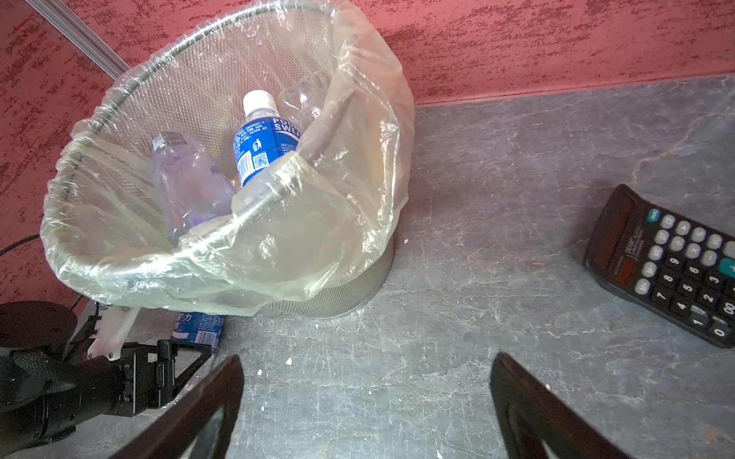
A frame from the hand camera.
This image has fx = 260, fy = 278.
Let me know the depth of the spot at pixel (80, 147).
22.4 cm.
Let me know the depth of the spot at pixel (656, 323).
28.3 cm.
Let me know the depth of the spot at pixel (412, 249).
39.9 cm.
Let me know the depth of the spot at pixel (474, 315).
33.6 cm.
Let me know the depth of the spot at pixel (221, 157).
34.4 cm.
